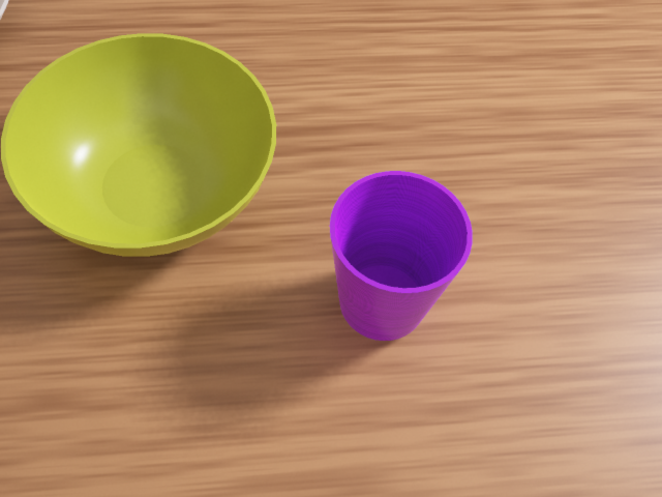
the bowl at (139,143) camera distance	0.585 meters
the cup at (395,251) depth from viewpoint	0.532 meters
depth reading for the surface at (361,307)	0.476 meters
the surface at (228,111) depth estimate	0.573 meters
the surface at (230,72) depth estimate	0.560 meters
distance from the surface at (76,95) to the cup at (395,251)	0.254 meters
distance from camera to the surface at (208,18)	0.662 meters
the surface at (86,28) z-depth	0.647 meters
